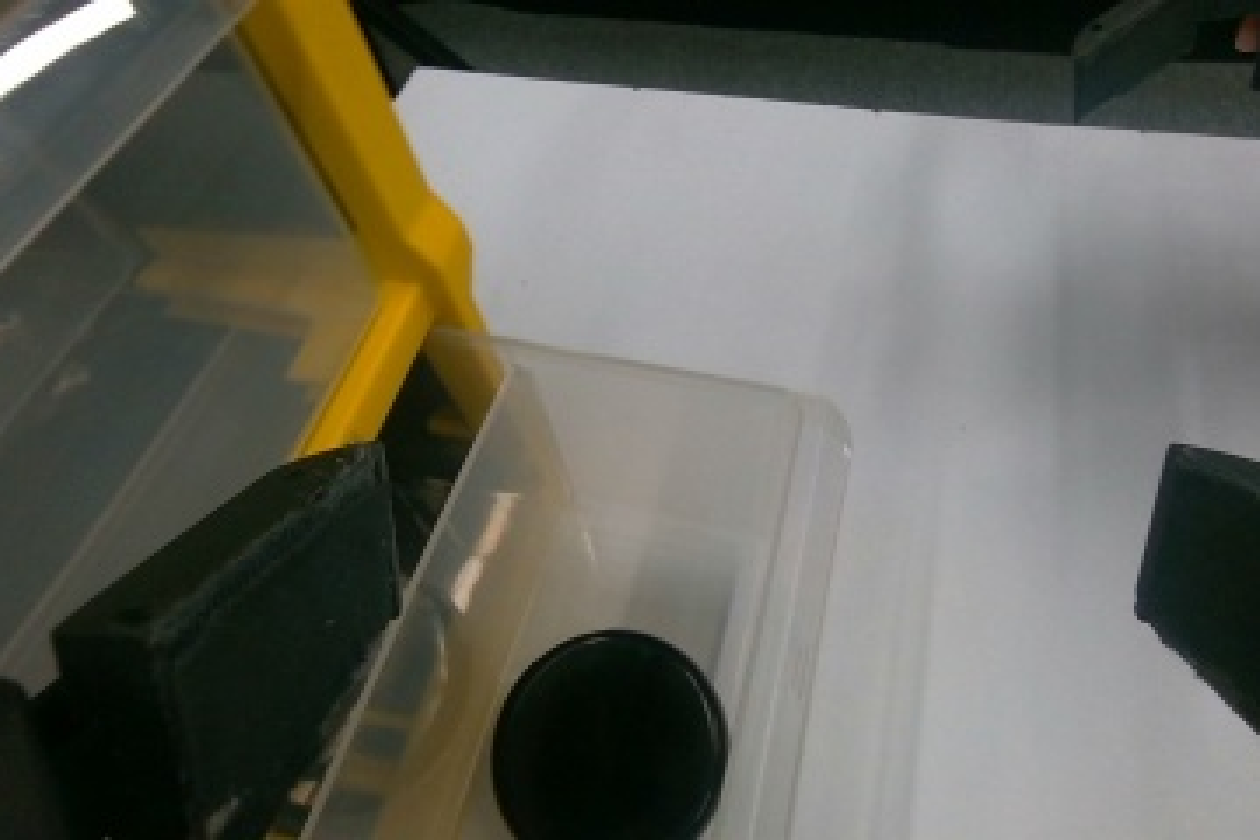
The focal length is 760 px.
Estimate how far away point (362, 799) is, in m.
0.147
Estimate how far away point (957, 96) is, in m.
1.143
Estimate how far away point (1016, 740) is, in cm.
22.4
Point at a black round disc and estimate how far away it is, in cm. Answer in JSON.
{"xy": [607, 736], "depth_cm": 19.6}
